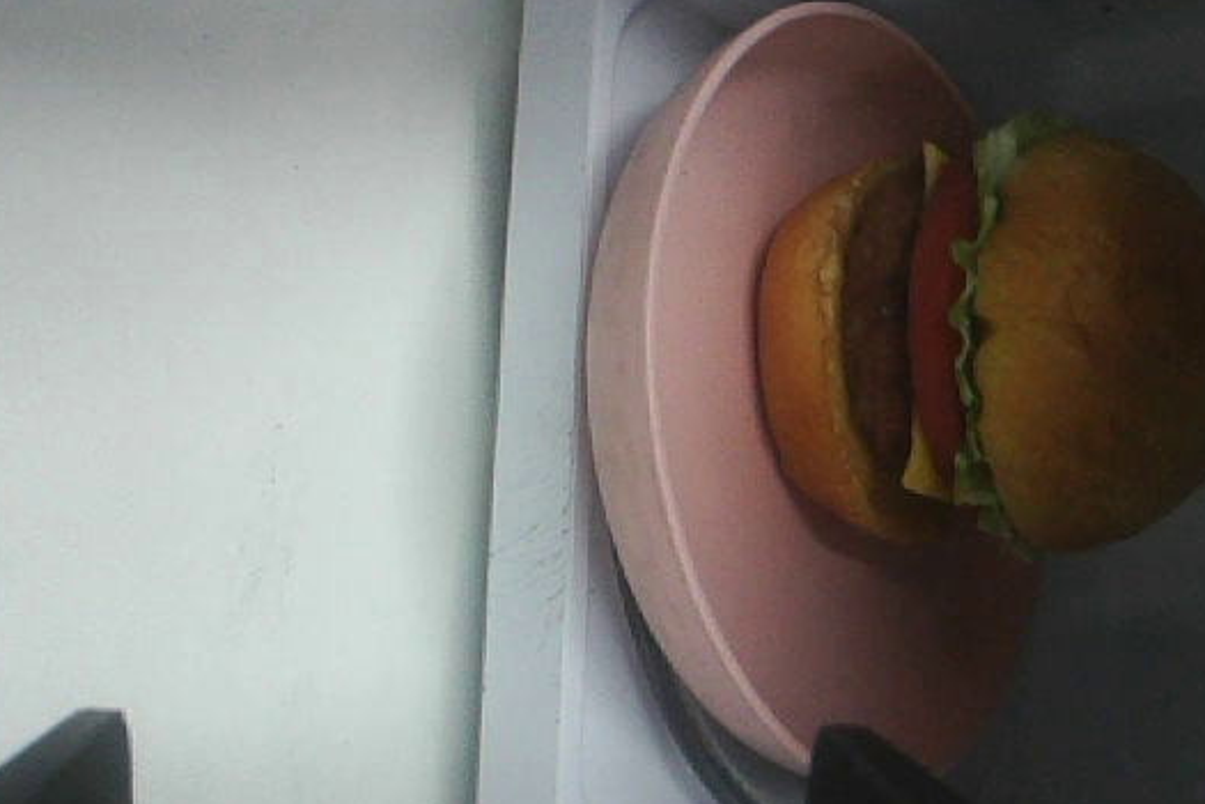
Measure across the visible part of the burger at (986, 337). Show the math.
Physical size: about 9.6 cm
Edges: (986, 134), (986, 529)
Apparent size = 529 - 134 = 395 px
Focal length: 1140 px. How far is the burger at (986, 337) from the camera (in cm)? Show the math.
Depth = focal length * physical size / apparent size = 1140 * 9.6 / 395 = 27.7 cm
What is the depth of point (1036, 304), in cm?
25.9
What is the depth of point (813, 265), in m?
0.297
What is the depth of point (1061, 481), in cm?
26.8
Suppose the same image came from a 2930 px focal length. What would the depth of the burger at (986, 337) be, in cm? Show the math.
Depth = focal length * physical size / apparent size = 2930 * 9.6 / 395 = 71.2 cm
